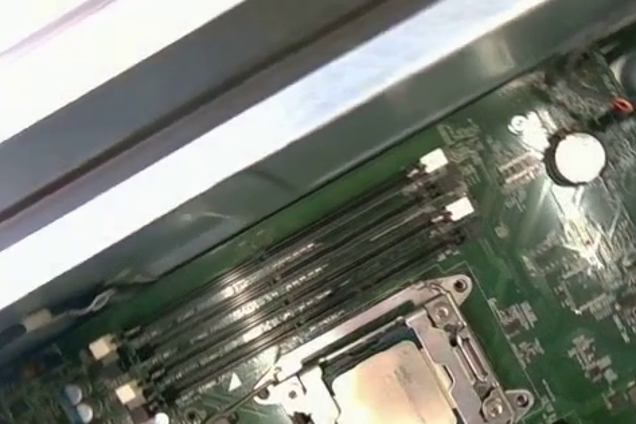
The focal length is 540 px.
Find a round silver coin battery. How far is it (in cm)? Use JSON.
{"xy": [574, 156], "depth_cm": 21.5}
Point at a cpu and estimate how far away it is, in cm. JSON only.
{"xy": [393, 399], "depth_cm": 22.0}
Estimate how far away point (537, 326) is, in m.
0.226
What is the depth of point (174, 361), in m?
0.224
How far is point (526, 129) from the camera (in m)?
0.220
